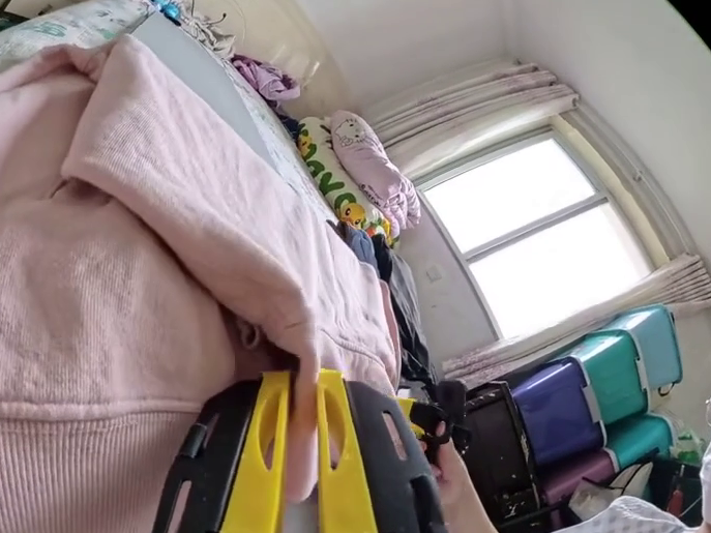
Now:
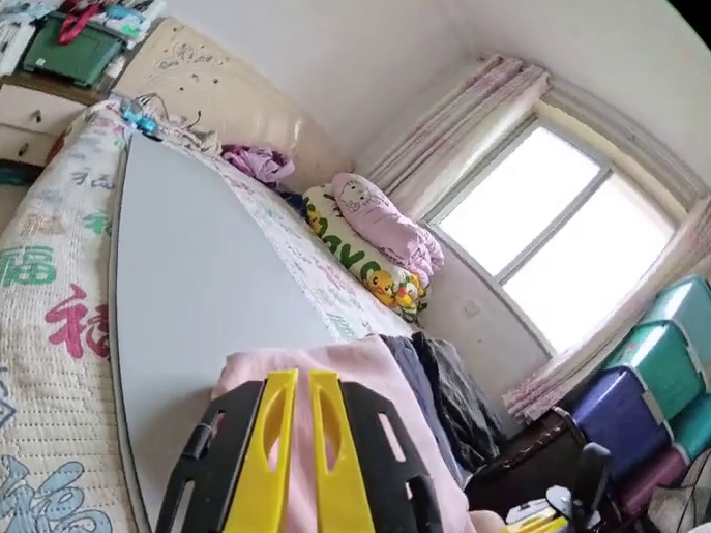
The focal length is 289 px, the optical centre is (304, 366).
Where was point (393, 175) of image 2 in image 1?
[394, 132]
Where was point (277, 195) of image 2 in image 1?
[274, 114]
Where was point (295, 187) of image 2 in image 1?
[293, 114]
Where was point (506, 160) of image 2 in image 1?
[508, 156]
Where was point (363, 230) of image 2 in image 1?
[349, 165]
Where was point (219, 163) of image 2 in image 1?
[227, 64]
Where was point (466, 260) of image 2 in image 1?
[441, 229]
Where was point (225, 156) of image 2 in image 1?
[234, 62]
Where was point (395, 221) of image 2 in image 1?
[383, 165]
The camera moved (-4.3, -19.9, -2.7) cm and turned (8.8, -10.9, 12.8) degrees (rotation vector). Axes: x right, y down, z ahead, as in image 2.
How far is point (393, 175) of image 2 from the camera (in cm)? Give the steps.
Same point in image 1: (394, 132)
Lens distortion: too large to triangulate
Depth ≈ 200.5 cm
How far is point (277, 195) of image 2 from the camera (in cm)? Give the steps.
Same point in image 1: (274, 114)
Lens distortion: too large to triangulate
Depth ≈ 183.0 cm
